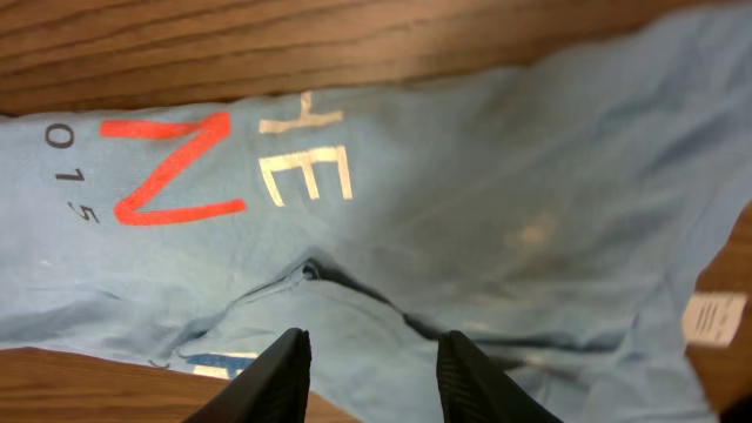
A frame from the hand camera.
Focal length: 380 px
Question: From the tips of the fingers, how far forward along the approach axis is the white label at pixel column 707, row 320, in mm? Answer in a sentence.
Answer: Only counting the approach direction, the white label at pixel column 707, row 320 is forward of the fingertip plane by 60 mm.

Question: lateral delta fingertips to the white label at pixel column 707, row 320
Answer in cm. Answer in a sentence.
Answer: To be in line with the white label at pixel column 707, row 320, the fingertips should slide 14.7 cm right.

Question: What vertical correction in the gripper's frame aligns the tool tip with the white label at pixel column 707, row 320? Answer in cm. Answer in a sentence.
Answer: For the arm to point straight at the white label at pixel column 707, row 320, its up/down shift in the end effector's frame is 4.2 cm down.

